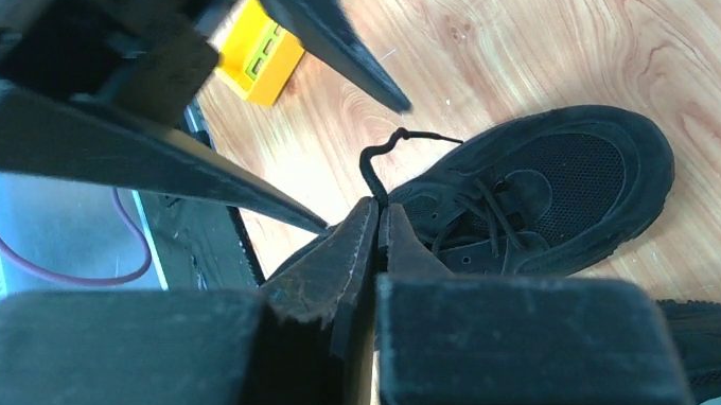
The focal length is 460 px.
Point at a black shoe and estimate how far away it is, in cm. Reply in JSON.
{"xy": [548, 190], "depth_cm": 23.9}
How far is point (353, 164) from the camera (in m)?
0.39
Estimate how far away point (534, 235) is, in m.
0.24
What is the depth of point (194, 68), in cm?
17.5
